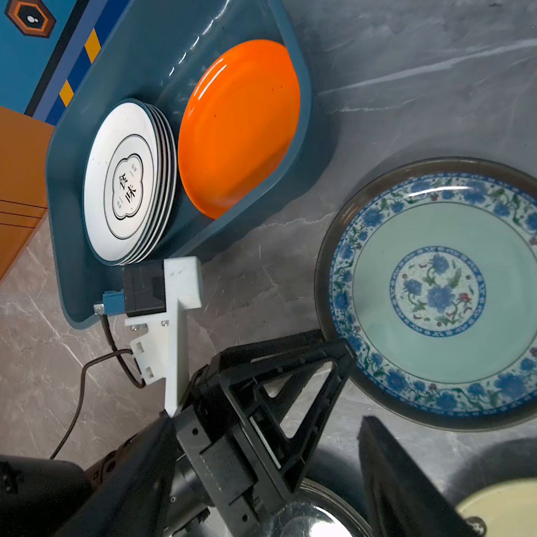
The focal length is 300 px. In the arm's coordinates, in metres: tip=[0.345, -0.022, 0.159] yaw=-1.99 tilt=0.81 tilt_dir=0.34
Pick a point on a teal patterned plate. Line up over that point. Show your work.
Teal patterned plate: pixel (452, 294)
Where the gripper would land: (383, 350)
Error right in the image ~ 0.043 m
Error up in the image ~ 0.037 m
Image right, in the arm's axes = (cos(yaw), sin(yaw)) = (cos(-1.99), sin(-1.99)) = (-0.407, -0.913)
Image up, in the arm's axes = (-sin(yaw), cos(yaw)) = (0.913, -0.407)
Move = error right * image right + error up * image up = 0.043 * (-0.407, -0.913) + 0.037 * (0.913, -0.407) = (0.016, -0.054) m
New position = tip + move = (0.345, -0.022) + (0.016, -0.054) = (0.361, -0.076) m
Distance to move = sqrt(0.016**2 + (-0.054)**2) = 0.056 m
Lined up before the move (within 0.02 m)? 0.056 >= 0.02, so no
